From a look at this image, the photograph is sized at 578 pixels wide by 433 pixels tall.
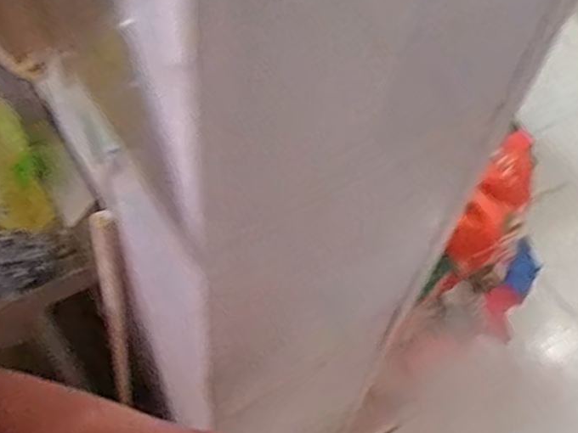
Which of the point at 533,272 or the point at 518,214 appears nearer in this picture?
the point at 518,214

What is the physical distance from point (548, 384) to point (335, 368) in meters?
1.027

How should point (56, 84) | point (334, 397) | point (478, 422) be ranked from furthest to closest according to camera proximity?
1. point (478, 422)
2. point (334, 397)
3. point (56, 84)

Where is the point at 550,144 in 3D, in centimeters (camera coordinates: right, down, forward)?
(81.3, -22.3, 204.6)

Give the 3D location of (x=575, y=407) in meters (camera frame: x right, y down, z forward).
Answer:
(0.720, 0.483, 1.641)

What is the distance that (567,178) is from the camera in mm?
2010

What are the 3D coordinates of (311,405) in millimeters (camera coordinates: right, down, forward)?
(34, 291, 990)

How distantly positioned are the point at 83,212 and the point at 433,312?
29.60 inches

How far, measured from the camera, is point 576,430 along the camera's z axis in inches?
63.21

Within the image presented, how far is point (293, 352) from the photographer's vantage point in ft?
2.525

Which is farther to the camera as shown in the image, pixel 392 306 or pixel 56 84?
pixel 392 306

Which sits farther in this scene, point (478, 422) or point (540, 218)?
point (540, 218)

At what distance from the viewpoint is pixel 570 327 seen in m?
1.774

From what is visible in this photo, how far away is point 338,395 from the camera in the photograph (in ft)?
3.405

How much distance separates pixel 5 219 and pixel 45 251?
0.066 m

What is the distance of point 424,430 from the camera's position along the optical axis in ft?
4.955

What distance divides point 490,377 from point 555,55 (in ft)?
3.417

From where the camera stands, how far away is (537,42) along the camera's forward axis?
19.11 inches

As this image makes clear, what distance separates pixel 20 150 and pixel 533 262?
3.454 ft

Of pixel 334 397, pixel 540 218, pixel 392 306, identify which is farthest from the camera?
pixel 540 218

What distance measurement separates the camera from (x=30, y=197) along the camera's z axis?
0.767m

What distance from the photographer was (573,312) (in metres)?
1.813

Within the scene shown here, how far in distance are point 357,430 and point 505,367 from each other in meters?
0.489
